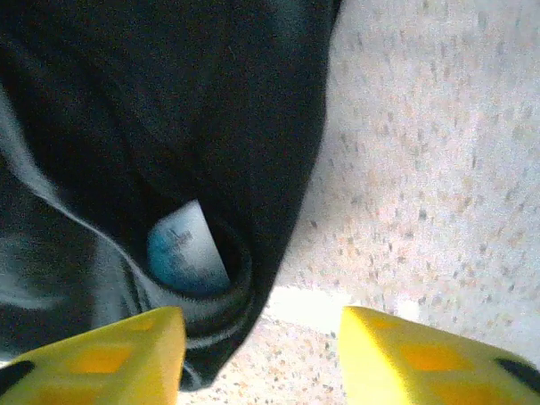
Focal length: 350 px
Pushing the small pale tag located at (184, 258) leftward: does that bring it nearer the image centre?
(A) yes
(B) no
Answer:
(B)
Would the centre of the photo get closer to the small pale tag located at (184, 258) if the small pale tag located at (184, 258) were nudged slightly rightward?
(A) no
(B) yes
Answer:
(B)
